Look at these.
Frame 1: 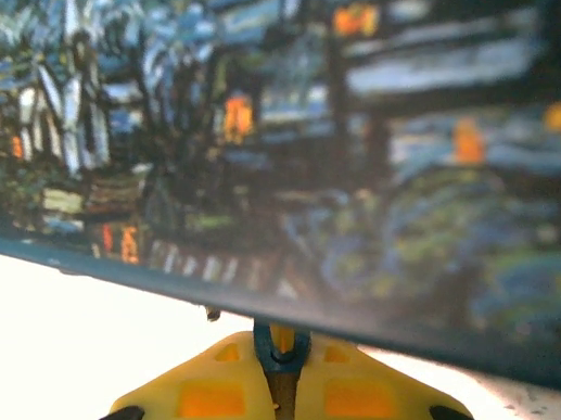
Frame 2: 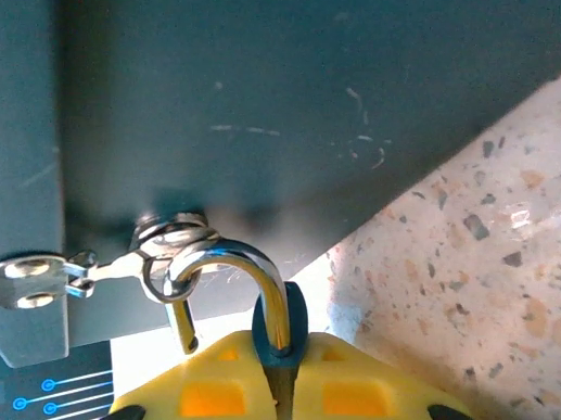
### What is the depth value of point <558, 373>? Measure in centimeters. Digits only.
5.9

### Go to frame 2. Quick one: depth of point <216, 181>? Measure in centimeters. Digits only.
6.1

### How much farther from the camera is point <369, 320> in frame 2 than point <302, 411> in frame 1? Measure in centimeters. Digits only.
3.1

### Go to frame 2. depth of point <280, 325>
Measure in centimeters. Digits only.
7.8

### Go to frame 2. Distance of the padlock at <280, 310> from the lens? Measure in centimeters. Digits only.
7.7

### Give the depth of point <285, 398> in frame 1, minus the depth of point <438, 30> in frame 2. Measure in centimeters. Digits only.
3.8

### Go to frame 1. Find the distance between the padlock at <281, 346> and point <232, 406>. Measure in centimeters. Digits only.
1.7

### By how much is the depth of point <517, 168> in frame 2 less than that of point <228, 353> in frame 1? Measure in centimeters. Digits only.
2.0

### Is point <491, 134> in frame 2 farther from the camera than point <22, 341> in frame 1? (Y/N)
N

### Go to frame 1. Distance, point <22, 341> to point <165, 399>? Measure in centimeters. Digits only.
23.2

